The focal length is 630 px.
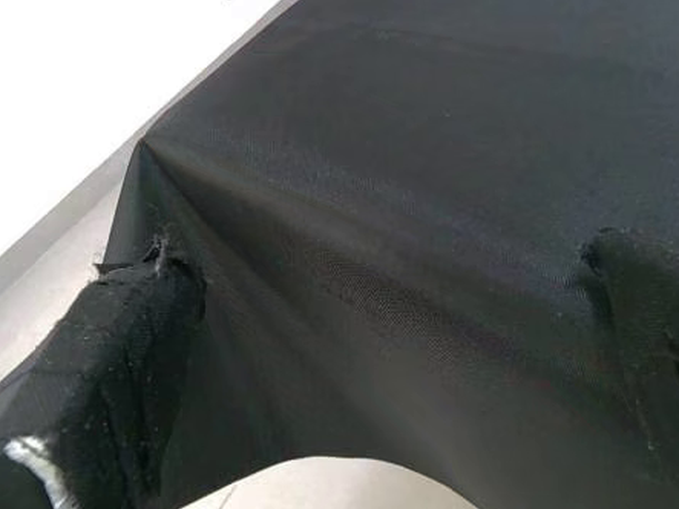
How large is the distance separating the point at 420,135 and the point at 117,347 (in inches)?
4.39

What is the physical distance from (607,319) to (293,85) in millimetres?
133

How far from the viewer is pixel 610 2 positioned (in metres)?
0.183

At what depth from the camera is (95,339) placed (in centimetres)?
6.9

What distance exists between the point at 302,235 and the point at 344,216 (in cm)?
1.5

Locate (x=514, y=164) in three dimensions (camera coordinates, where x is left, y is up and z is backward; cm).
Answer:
(-4.1, 2.1, -14.3)

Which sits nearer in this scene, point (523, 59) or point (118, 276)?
point (118, 276)

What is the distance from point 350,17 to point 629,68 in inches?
4.03

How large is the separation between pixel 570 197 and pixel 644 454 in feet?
0.181

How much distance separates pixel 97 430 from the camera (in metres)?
0.065

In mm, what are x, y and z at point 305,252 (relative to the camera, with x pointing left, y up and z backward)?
(9, 1, -164)

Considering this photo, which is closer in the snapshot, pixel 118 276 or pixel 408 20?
pixel 118 276

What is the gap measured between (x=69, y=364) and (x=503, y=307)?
77 millimetres

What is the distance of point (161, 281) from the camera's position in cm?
8.5

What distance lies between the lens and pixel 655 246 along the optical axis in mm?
89

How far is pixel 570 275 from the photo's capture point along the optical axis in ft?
0.360

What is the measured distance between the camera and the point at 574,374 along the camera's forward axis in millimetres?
104

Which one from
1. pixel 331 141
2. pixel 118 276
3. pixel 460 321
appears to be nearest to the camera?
pixel 118 276

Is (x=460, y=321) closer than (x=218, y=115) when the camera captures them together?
Yes

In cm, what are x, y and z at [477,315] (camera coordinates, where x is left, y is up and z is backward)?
(-2.7, -1.2, -12.2)

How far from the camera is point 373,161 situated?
0.532ft

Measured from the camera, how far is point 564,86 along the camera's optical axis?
16.0 cm

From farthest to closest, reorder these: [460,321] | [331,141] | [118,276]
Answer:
[331,141] > [460,321] > [118,276]
